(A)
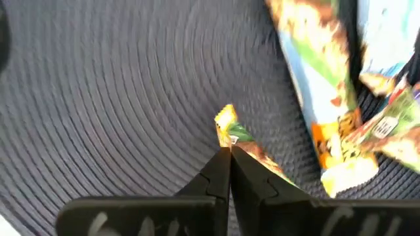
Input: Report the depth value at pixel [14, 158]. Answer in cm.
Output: Roughly 12.7 centimeters.
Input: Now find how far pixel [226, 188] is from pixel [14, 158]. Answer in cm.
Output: Close to 13.8 centimeters.
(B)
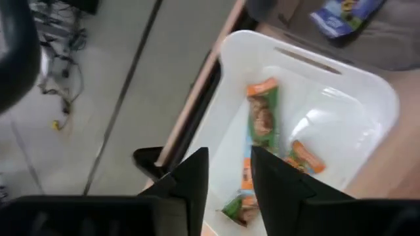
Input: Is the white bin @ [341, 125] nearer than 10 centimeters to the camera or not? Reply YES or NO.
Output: NO
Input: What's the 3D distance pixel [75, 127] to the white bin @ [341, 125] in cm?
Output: I get 289.9 centimeters.
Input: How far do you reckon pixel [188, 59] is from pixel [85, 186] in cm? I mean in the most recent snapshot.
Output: It comes to 191.8 centimeters.
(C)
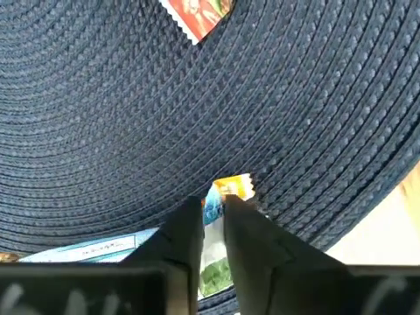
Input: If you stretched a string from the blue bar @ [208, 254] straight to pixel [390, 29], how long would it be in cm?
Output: Straight line: 10.1 centimeters.
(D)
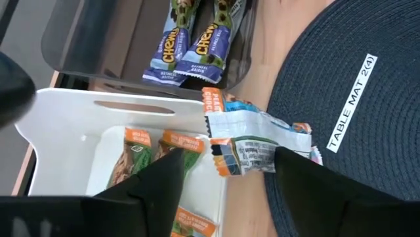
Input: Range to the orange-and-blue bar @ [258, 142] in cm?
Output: 10.1 centimeters from the camera.
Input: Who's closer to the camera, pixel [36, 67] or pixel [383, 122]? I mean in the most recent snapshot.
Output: Pixel [383, 122], it seems.
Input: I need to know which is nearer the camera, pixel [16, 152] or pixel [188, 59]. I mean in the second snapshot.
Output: That's pixel [188, 59].
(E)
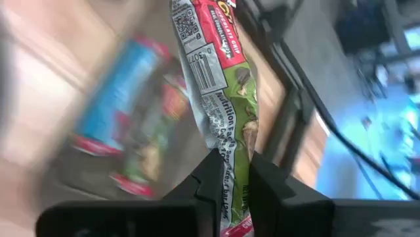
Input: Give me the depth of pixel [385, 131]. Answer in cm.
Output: That's 358.7 centimeters.
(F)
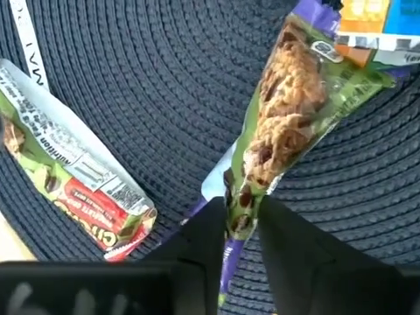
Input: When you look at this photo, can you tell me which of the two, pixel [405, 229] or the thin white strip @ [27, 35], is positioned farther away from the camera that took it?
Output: The thin white strip @ [27, 35] is the farther one.
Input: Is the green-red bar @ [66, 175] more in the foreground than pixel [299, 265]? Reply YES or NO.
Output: NO
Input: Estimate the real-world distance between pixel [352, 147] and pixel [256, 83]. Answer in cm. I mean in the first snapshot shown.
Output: Straight line: 7.1 centimeters.
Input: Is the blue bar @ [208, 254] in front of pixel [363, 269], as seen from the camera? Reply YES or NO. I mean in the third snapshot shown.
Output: NO
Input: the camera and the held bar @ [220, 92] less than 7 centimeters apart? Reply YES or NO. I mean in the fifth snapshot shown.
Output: NO
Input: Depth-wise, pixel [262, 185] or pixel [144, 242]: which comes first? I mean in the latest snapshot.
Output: Pixel [262, 185] is closer to the camera.
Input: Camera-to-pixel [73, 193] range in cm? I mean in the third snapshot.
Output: Around 13.2 centimeters.
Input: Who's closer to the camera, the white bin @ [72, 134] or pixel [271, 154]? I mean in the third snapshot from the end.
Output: It's pixel [271, 154].
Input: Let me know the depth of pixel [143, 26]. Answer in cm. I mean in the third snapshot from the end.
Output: I'd say 22.8 centimeters.
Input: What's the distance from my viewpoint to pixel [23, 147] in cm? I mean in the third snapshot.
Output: Looks like 13.0 centimeters.
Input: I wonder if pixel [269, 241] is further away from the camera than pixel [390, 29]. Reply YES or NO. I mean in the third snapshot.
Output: NO
